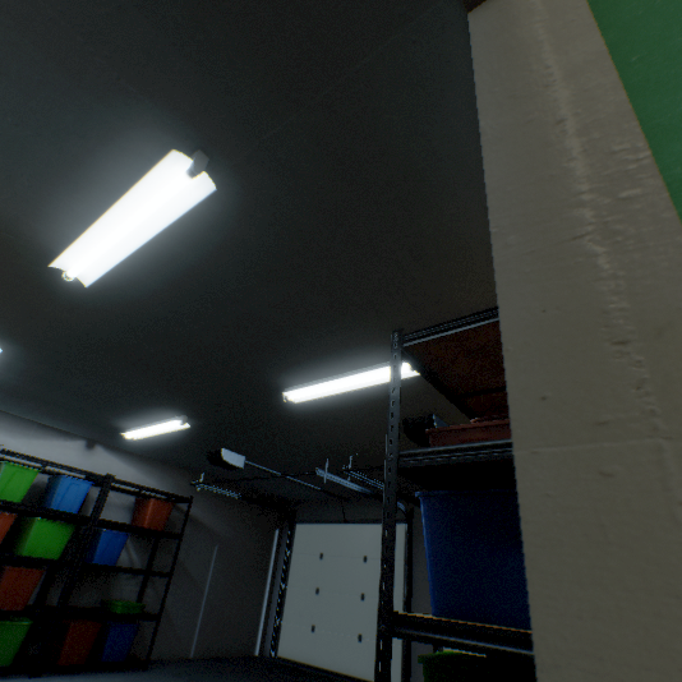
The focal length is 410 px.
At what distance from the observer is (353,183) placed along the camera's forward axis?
1.65 meters

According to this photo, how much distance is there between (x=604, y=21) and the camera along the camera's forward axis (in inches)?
44.1

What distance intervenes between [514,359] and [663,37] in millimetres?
996

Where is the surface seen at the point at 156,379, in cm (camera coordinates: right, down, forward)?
(-159, 34, 348)

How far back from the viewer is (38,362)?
3413mm

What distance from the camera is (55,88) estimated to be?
1448mm

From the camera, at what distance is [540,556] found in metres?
0.38

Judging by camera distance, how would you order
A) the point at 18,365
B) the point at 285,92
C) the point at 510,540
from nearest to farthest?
the point at 510,540, the point at 285,92, the point at 18,365

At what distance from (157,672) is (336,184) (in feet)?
19.0

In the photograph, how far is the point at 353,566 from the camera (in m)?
6.30

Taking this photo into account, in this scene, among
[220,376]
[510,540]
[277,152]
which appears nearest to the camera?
[510,540]

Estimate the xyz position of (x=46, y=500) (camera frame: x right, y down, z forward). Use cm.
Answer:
(-336, 182, 453)

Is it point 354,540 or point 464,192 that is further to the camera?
point 354,540

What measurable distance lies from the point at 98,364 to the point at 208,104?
2.64 meters

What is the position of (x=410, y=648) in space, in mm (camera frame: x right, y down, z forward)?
(922, 4099, 5246)

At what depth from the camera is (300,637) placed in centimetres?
623

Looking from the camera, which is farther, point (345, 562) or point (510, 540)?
point (345, 562)

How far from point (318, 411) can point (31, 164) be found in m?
2.66

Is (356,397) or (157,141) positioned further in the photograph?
(356,397)

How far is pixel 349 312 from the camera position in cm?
237

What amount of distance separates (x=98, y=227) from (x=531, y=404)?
6.72 feet

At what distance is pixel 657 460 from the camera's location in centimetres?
37

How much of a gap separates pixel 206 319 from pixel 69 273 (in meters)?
0.76
